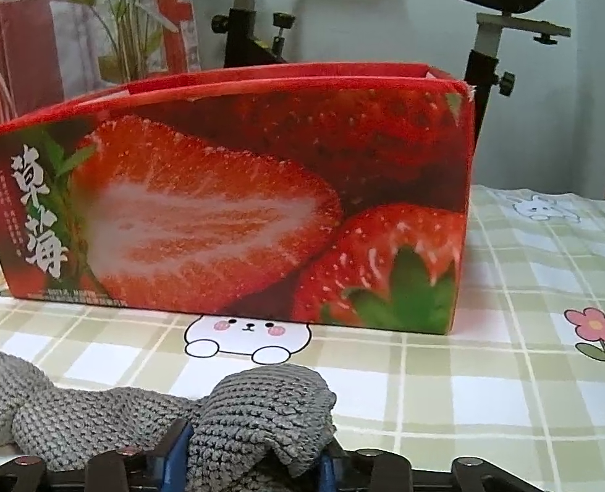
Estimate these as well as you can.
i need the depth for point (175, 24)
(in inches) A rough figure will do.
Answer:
37
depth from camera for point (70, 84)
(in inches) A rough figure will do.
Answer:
29
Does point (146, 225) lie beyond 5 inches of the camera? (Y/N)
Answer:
Y
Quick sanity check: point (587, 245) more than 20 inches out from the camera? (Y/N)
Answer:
N
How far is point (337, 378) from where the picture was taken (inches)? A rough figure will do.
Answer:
8
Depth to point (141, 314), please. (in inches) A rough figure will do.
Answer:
11
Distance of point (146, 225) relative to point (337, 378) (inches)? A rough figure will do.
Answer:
5
